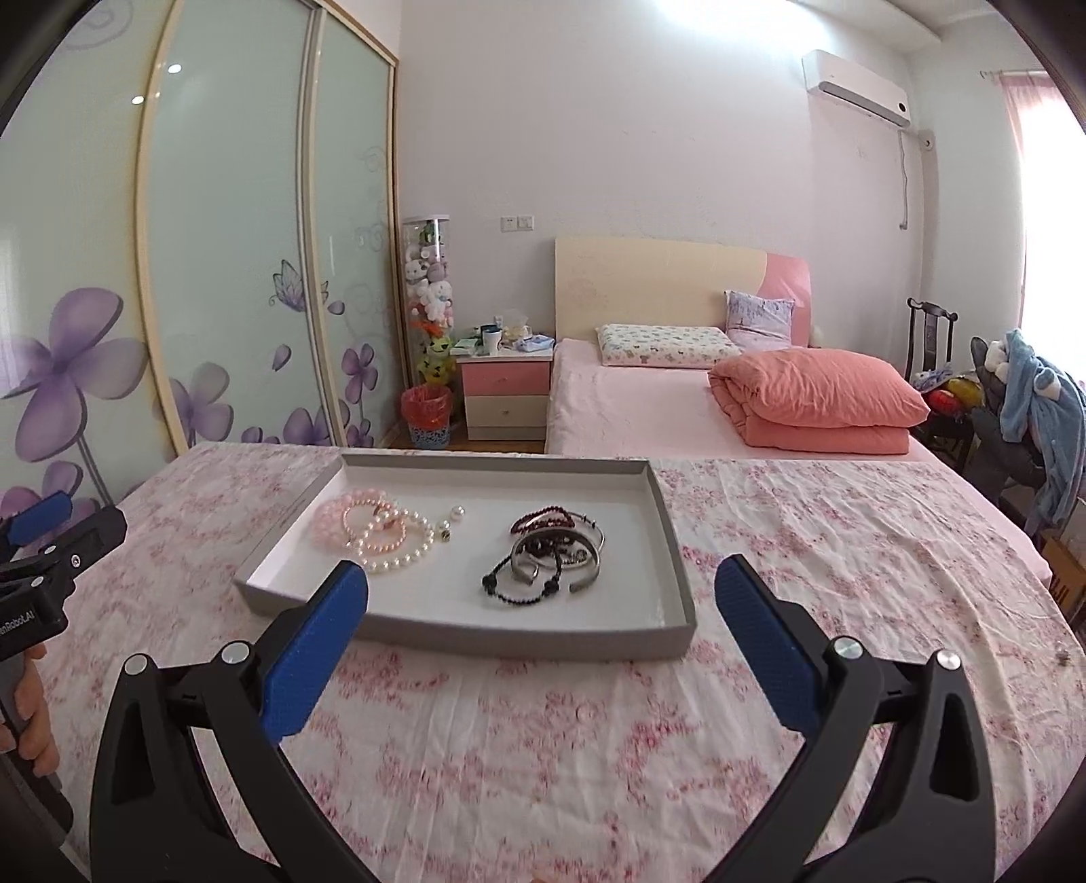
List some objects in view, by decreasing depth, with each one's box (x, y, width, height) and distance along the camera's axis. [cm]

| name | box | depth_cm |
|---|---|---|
| pink nightstand | [457, 349, 96, 92] | 205.7 |
| red trash bin | [401, 384, 52, 66] | 199.8 |
| white patterned pillow | [726, 291, 69, 62] | 194.3 |
| white patterned pillow | [597, 324, 144, 46] | 176.2 |
| folded pink quilt | [709, 374, 201, 81] | 113.1 |
| folded pink quilt | [711, 348, 218, 81] | 103.1 |
| white pearl bracelet | [351, 508, 85, 65] | 36.3 |
| silver bangle | [523, 509, 82, 60] | 32.0 |
| gray white tray | [235, 452, 461, 209] | 27.5 |

